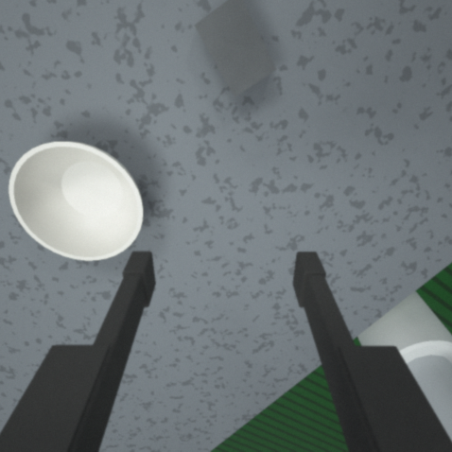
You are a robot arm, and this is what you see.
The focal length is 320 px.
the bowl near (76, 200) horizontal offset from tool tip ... Left by 11.8cm.
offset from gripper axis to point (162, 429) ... Left by 8.0cm, down by 33.7cm.
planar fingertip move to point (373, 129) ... Right by 10.9cm, up by 3.9cm.
